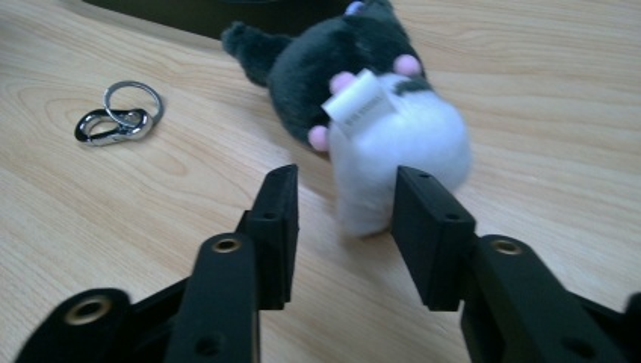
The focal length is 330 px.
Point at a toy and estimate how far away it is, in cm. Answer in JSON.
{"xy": [408, 132], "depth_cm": 10.6}
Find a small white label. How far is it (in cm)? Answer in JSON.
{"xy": [357, 106], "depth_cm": 10.2}
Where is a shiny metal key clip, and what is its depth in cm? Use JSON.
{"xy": [135, 123], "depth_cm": 17.9}
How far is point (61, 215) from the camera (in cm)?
16.6
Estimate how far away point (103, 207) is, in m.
0.165
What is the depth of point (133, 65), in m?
0.221
